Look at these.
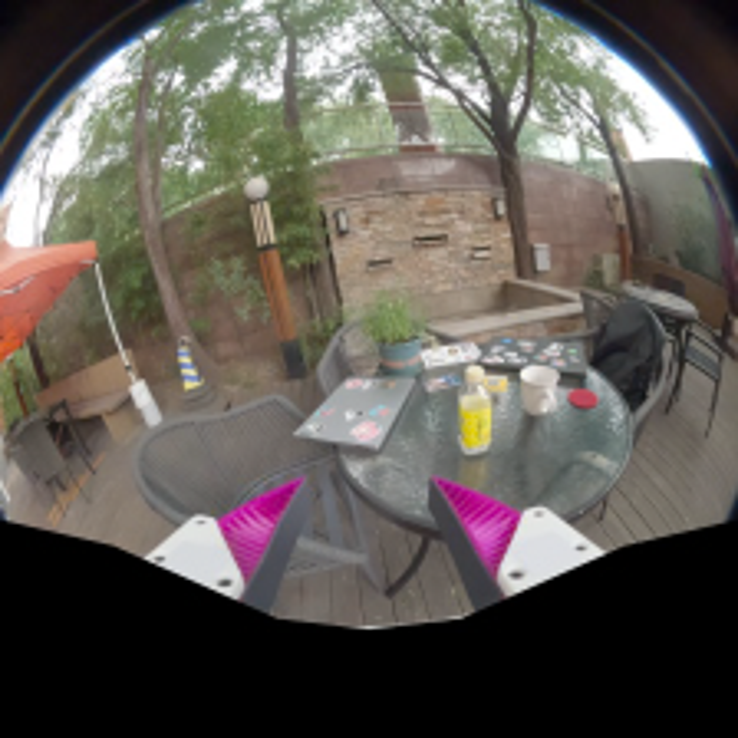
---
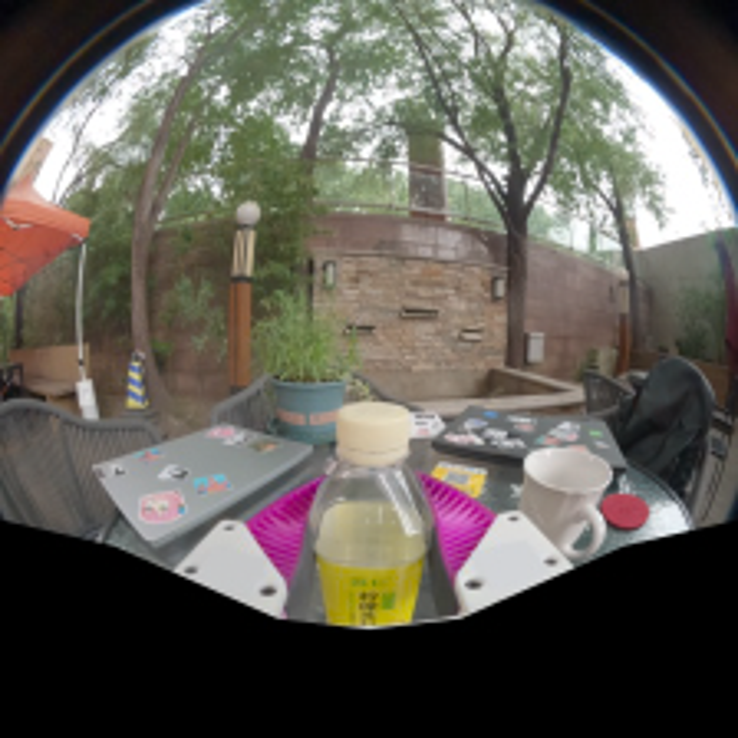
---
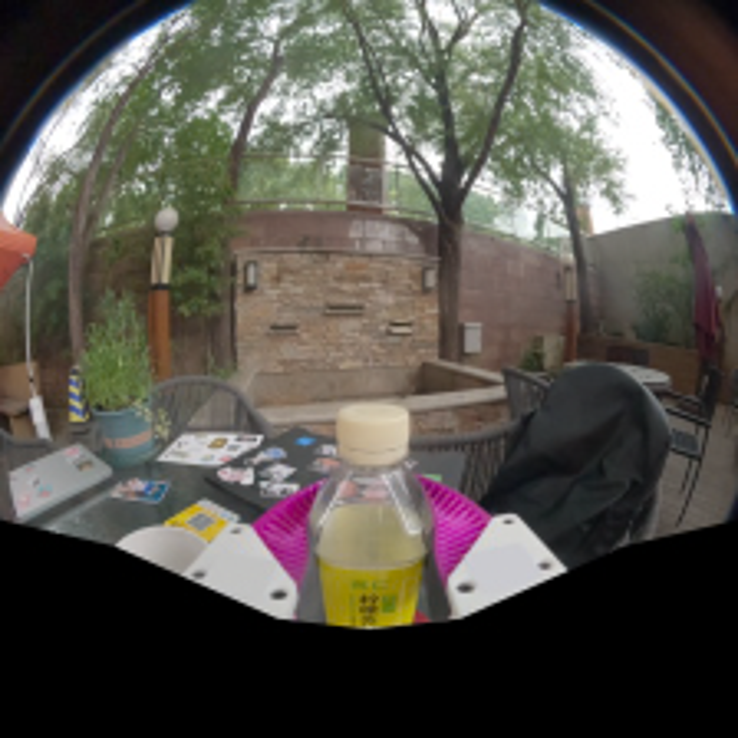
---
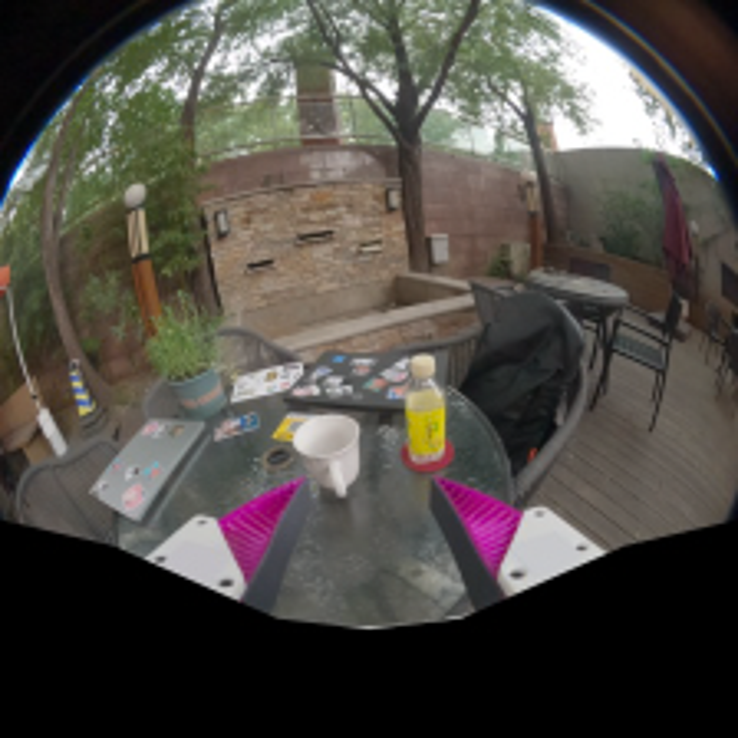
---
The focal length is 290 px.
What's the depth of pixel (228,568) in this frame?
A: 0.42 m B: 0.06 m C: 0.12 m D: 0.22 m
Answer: B
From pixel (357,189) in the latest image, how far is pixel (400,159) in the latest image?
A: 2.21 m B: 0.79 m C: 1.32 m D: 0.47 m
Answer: B
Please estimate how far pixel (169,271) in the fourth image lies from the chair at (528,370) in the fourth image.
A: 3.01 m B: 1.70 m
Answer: A
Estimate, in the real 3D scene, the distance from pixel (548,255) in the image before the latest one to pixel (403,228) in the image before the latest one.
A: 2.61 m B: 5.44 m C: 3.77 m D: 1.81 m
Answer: A
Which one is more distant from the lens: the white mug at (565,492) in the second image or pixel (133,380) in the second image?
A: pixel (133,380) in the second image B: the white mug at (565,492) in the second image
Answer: A
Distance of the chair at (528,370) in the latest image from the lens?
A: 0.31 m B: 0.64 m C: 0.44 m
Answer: B
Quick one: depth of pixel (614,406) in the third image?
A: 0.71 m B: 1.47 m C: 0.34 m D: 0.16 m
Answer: C
